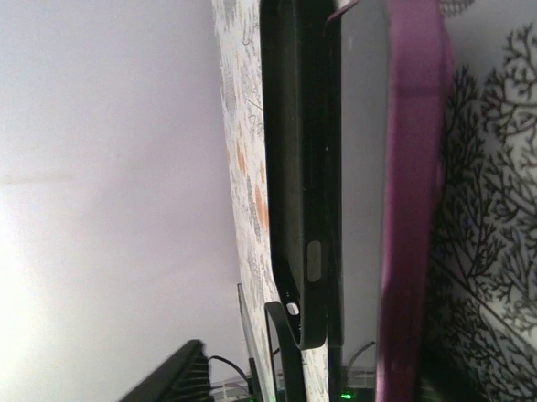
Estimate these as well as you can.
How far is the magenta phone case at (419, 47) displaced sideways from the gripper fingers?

right: 16 mm

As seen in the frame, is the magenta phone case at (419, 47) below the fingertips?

no

